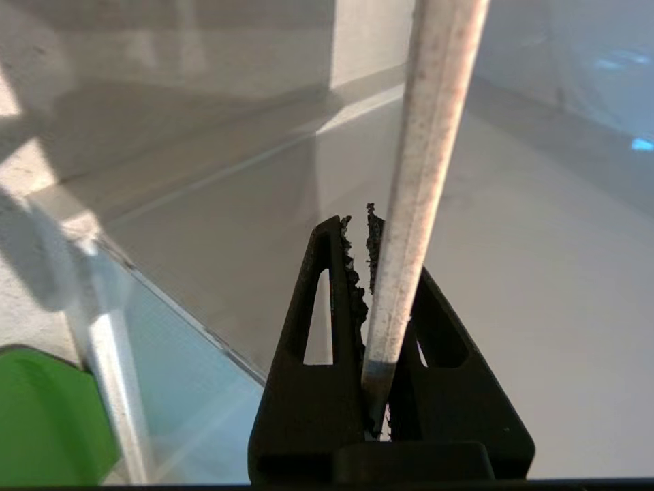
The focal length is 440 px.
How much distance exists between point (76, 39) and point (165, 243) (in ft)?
0.45

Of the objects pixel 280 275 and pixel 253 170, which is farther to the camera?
pixel 253 170

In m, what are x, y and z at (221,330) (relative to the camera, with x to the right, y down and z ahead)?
(-0.060, 0.048, 0.246)

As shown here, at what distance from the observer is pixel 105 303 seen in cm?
31.5

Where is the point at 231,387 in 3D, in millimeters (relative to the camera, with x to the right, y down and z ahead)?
(-54, 81, 248)

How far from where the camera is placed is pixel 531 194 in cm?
44.9

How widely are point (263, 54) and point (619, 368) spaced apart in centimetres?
38.0

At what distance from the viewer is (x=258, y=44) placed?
0.40 metres

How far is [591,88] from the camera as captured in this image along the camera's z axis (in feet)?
2.13

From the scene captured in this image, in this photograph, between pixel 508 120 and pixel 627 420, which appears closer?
pixel 627 420

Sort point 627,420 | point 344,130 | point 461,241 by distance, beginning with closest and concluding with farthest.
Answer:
point 627,420, point 461,241, point 344,130

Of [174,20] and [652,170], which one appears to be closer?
[174,20]

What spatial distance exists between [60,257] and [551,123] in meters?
0.61

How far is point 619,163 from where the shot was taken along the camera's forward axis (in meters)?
0.55

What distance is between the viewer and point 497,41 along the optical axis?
0.67 m

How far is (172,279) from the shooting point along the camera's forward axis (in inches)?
10.64

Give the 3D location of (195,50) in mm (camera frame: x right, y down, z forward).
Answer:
(-104, -153, 343)

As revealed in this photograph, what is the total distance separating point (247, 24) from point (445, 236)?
0.25 meters

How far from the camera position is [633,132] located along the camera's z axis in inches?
25.29

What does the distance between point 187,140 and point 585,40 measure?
22.93 inches

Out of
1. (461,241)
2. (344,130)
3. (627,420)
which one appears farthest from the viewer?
(344,130)

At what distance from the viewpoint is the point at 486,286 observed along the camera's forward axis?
1.070ft

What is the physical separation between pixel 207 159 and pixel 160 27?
0.334ft
